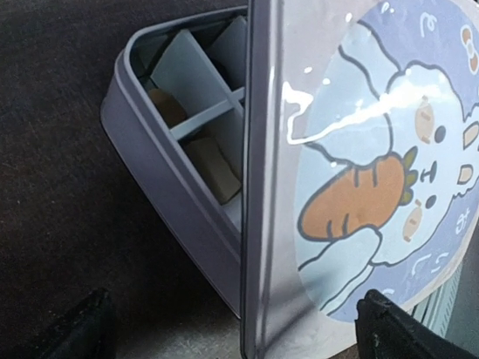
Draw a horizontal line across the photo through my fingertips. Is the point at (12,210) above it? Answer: yes
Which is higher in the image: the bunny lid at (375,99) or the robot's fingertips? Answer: the bunny lid at (375,99)
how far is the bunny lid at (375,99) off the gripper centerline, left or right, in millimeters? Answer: 46 mm right
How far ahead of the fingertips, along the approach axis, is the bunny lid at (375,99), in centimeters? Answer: 2.6 cm
